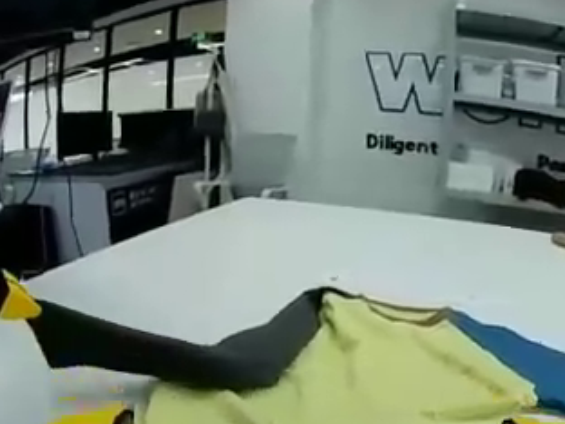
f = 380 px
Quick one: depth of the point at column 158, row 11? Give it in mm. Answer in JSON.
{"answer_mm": 3643}

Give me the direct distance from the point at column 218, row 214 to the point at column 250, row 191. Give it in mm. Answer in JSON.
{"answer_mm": 1528}

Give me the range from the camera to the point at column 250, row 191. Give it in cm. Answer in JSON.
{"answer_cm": 258.4}

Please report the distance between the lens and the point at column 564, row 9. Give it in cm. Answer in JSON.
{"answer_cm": 192.1}

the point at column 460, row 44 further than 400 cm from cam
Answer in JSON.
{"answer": false}

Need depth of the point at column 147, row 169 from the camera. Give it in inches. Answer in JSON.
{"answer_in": 93.0}

